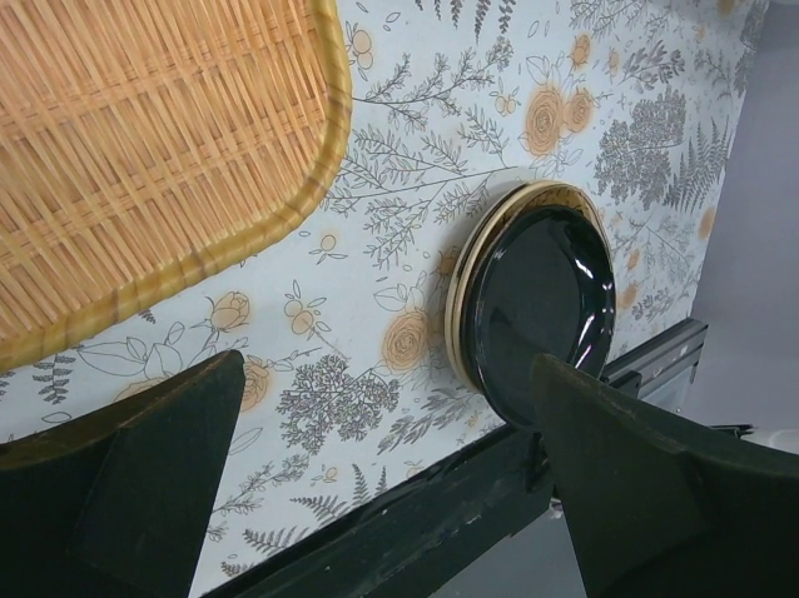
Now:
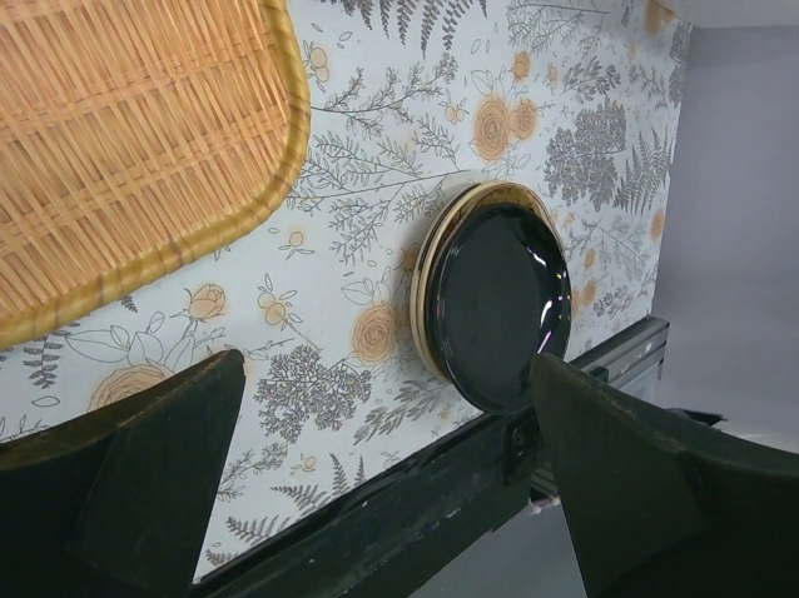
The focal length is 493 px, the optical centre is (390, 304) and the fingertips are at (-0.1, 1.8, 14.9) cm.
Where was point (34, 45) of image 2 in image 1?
[44, 29]
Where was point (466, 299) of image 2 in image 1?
[504, 306]
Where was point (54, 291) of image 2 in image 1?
[65, 308]
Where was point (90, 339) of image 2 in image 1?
[105, 352]
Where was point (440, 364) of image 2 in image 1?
[471, 373]
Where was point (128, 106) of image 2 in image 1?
[149, 99]
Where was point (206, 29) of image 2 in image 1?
[238, 10]
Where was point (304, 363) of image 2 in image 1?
[331, 373]
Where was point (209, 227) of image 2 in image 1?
[236, 235]
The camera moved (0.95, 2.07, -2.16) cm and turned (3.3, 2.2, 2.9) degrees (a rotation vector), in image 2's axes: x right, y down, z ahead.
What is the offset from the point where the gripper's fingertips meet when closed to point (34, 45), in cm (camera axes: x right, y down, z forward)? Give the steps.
In image 1: (44, 29)
Lens distortion: small
With the camera's turn undone = (44, 29) rotated by (-3.3, -2.2, -2.9) degrees = (13, 76)
Shift in y = 76 - 45 = 31 px
Pixels from centre = 76 - 304 = -228 px
Depth = (focal length * move down - pixels from centre * move ahead) / shift = (493 * 2.07 - (-228) * (-2.16)) / 31 = (1020.51 - 492.48) / 31 = 528.03 / 31 = 17.0 cm
Right of the camera ≈ -12.5 cm
Down from the camera ≈ -9.1 cm
Offset = (right, down, depth) - fingertips = (-12.5, -9.1, 17.0) - (-0.1, 1.8, 14.9) = (-12.4, -10.9, 2.1) cm
Would the fingertips close on that exact spot? no
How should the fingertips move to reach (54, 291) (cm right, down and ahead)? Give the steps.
In image 1: (65, 308)
Lens distortion: small
With the camera's turn undone = (65, 308) rotated by (-3.3, -2.2, -2.9) degrees = (37, 354)
Shift in y = 354 - 291 = 63 px
Pixels from centre = 354 - 304 = 50 px
Depth = (focal length * move down - pixels from centre * move ahead) / shift = (493 * 2.07 - 50 * (-2.16)) / 63 = (1020.51 - (-108)) / 63 = 1128.51 / 63 = 17.9 cm
Right of the camera ≈ -12.4 cm
Down from the camera ≈ -0.5 cm
Offset = (right, down, depth) - fingertips = (-12.4, -0.5, 17.9) - (-0.1, 1.8, 14.9) = (-12.3, -2.3, 3.0) cm
Would the fingertips close on that exact spot? no
